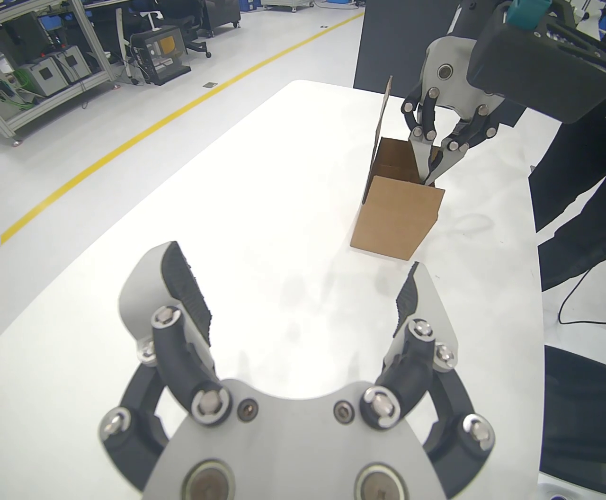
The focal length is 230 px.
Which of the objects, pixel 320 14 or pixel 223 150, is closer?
pixel 223 150

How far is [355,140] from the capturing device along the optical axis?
46.2 centimetres

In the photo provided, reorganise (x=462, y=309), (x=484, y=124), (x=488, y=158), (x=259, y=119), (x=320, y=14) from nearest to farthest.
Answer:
(x=484, y=124) < (x=462, y=309) < (x=488, y=158) < (x=259, y=119) < (x=320, y=14)

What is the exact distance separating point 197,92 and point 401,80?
6.447 ft

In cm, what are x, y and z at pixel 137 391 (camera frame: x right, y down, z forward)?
(-5.3, 4.6, 7.2)

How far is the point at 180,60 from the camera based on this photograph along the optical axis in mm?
2341

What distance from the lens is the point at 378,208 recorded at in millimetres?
243

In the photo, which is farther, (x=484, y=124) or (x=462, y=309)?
(x=462, y=309)

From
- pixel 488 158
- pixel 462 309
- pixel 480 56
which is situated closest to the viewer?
pixel 480 56

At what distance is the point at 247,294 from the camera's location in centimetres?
28.0

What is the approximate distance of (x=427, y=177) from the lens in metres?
0.226

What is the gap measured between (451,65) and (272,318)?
0.949ft

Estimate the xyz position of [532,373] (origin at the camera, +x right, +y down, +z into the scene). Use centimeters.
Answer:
(25.2, 12.9, 21.5)

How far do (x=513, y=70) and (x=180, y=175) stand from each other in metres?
0.452

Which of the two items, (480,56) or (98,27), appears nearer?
(480,56)

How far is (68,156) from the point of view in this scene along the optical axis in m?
1.554

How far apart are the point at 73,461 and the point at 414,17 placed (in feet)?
4.641

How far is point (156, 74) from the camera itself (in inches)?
84.86

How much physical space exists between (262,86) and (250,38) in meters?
1.862

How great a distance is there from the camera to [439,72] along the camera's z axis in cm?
17.3

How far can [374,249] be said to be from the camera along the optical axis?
0.296 m

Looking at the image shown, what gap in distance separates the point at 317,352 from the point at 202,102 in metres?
2.427

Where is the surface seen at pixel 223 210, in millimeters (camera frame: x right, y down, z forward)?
(-115, -67, 362)
